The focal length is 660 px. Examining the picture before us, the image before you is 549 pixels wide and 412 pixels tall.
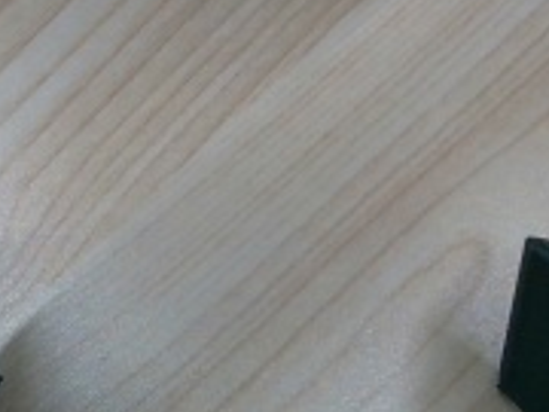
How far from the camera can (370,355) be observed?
0.10 m

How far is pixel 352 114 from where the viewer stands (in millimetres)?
129

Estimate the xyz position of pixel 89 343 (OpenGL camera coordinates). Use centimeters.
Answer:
(-2.9, -2.2, -10.1)

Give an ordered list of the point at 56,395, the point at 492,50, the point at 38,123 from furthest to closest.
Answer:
the point at 492,50, the point at 38,123, the point at 56,395

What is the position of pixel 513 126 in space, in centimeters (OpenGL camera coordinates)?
(4.4, 1.5, -13.2)

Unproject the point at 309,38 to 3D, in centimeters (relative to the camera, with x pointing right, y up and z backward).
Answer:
(0.6, 3.3, -13.8)

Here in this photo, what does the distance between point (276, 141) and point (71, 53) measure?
45 millimetres

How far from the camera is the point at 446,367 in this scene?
0.11 metres

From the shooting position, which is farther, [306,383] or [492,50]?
[492,50]

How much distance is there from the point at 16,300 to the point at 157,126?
0.04 meters

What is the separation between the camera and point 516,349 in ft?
0.32

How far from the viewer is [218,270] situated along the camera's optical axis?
0.11m

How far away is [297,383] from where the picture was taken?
101mm

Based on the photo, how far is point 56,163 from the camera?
11.7cm

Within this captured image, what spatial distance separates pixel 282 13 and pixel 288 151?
0.03 meters

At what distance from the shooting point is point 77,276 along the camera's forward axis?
106 millimetres

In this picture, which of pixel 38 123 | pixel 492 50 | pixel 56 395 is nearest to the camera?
pixel 56 395

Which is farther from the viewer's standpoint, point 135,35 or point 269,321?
point 135,35

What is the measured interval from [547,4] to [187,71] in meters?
0.08

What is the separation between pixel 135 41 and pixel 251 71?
24 millimetres

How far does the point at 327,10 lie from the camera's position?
0.14 meters

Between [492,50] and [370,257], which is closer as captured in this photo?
[370,257]
